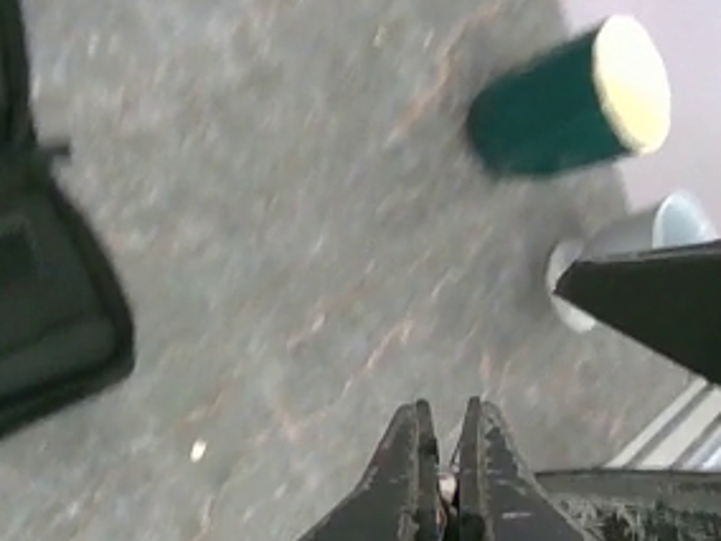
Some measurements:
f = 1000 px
The estimated depth of the surface at <252, 372> from the camera is 20 inches.
The range from the camera to the surface at <13, 326> is 16 inches.
The surface at <229, 285> is more remote from the camera than the surface at <684, 308> by 9 inches.
From where the picture was taken, the surface at <13, 72> is about 17 inches away.
The surface at <511, 245> appears at a camera distance of 26 inches.
The surface at <684, 308> and the surface at <252, 372> sit about 11 inches from each other.
The distance between the lens and the surface at <313, 445> is 20 inches.
The straight-line distance between the surface at <313, 445> and the surface at <511, 245> is 9 inches.
